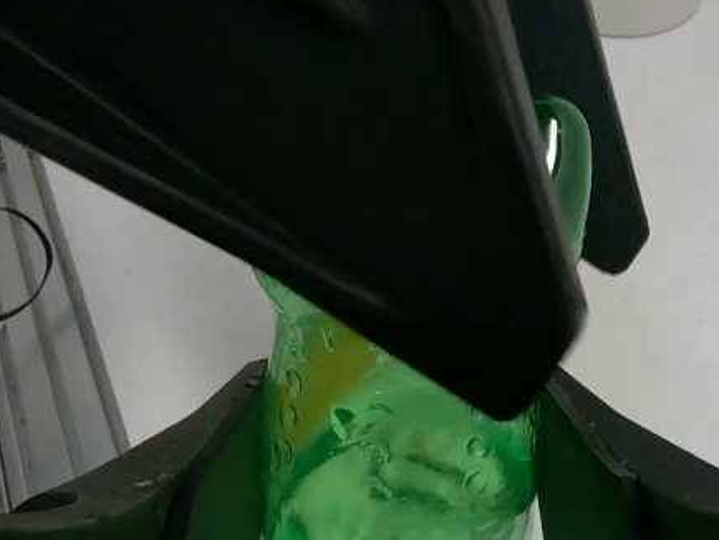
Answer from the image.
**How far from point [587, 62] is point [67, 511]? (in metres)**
They're about 0.135 m apart.

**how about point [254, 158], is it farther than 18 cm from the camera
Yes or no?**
no

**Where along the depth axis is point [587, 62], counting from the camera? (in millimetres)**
I'd estimate 147 mm.

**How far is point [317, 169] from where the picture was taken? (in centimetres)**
It's roughly 7.2 cm from the lens.

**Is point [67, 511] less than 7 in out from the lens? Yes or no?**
yes

